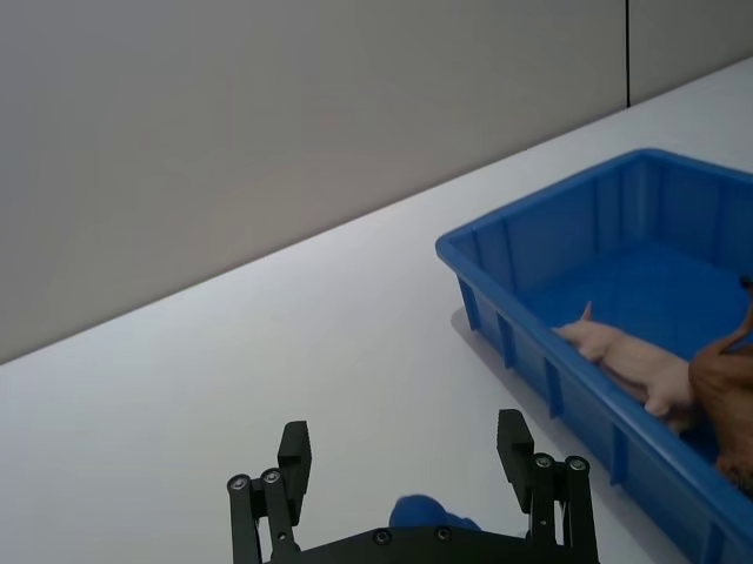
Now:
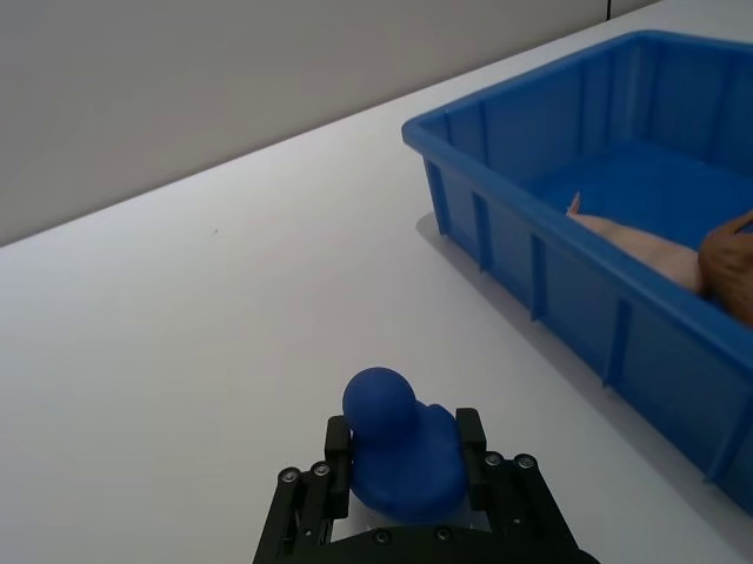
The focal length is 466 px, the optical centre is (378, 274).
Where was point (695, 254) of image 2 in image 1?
[687, 369]
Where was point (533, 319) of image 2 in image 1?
[552, 416]
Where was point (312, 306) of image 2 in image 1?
[360, 394]
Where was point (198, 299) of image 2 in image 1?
[262, 384]
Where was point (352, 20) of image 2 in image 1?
[392, 123]
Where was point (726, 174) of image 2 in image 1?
[730, 278]
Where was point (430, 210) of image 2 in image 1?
[462, 307]
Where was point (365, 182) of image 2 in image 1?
[405, 273]
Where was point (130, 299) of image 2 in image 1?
[204, 381]
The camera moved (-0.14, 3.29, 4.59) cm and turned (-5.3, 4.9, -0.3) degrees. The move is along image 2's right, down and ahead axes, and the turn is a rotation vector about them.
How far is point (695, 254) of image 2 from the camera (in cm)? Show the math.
In image 1: (687, 369)
Lens distortion: small
With the camera's turn undone = (687, 369) rotated by (5.3, -4.9, 0.3) degrees = (628, 323)
Parallax in y = 323 - 254 = 69 px
Pixels from centre = 323 - 274 = 49 px
Depth = (focal length * move down - pixels from centre * move ahead) / parallax = (466 * 3.29 - 49 * 4.59) / 69 = (1533.14 - 224.91) / 69 = 1308.23 / 69 = 19.0 cm
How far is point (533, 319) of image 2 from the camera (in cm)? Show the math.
In image 1: (552, 416)
Lens distortion: small
With the camera's turn undone = (552, 416) rotated by (5.3, -4.9, 0.3) degrees = (504, 368)
Parallax in y = 368 - 319 = 49 px
Pixels from centre = 368 - 274 = 94 px
Depth = (focal length * move down - pixels from centre * move ahead) / parallax = (466 * 3.29 - 94 * 4.59) / 49 = (1533.14 - 431.46) / 49 = 1101.68 / 49 = 22.5 cm
